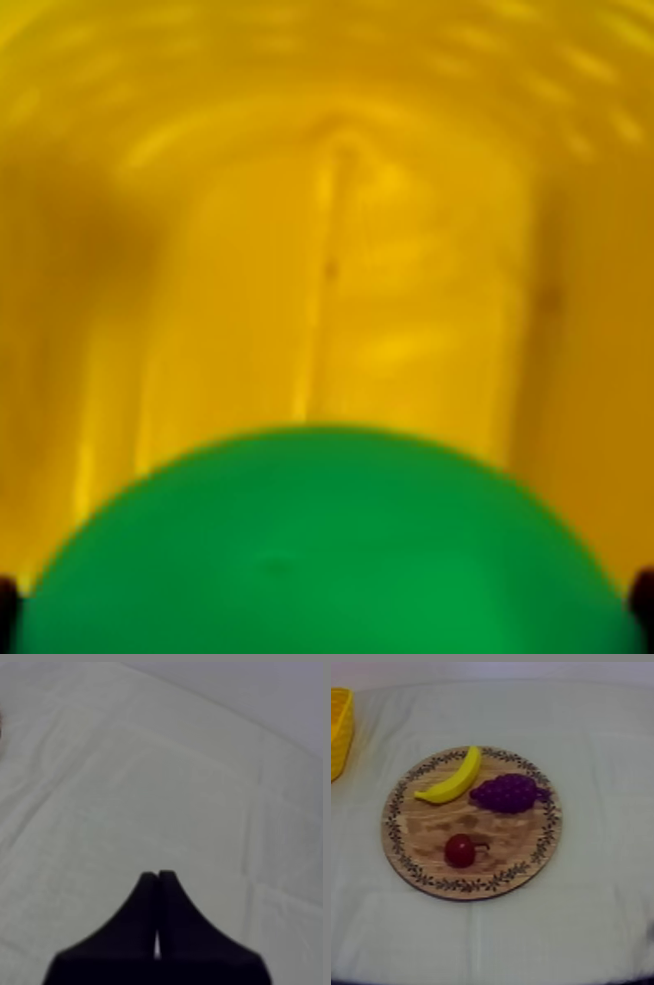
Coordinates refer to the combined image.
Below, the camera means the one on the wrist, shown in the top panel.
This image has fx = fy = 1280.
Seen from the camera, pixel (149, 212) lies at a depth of 13.1 in.
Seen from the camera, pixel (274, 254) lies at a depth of 13.3 in.
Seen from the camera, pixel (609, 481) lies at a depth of 12.5 in.
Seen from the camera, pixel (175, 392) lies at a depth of 13.3 in.
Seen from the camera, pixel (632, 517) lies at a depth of 12.0 in.
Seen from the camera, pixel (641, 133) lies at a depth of 11.6 in.
